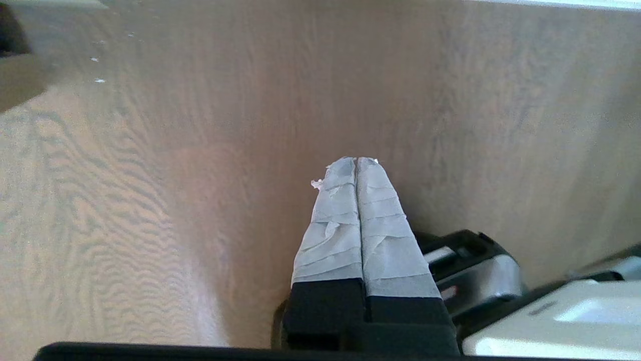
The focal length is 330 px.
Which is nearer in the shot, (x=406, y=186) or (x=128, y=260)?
(x=128, y=260)

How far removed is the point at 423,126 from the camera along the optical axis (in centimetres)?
71.2

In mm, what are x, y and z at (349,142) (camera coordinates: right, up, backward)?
(52, 83, -640)

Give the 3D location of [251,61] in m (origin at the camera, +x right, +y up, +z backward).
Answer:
(-0.111, 0.192, -0.507)

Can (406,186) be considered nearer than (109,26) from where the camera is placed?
No

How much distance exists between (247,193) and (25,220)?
0.310 m

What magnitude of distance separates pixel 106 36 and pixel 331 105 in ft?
1.141

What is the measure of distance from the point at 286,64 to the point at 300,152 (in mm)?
152

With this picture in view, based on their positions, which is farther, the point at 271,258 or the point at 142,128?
the point at 271,258

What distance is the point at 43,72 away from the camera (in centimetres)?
40.3

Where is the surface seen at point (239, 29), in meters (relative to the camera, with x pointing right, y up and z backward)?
(-0.124, 0.232, -0.483)

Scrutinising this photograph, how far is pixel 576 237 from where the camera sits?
100.1 centimetres

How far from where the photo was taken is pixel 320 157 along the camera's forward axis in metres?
0.621

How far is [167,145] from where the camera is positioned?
1.620 feet

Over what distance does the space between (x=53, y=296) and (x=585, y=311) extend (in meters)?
0.690

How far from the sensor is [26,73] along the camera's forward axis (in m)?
0.390

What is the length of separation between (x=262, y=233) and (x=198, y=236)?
0.383 feet

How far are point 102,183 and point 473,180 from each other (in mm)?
802

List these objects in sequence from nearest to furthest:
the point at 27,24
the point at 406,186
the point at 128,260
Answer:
the point at 27,24 < the point at 128,260 < the point at 406,186

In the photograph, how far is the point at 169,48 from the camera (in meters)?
0.452

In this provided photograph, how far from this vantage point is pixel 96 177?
1.533 ft

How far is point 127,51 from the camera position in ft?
1.419

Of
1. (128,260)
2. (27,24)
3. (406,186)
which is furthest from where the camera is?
(406,186)
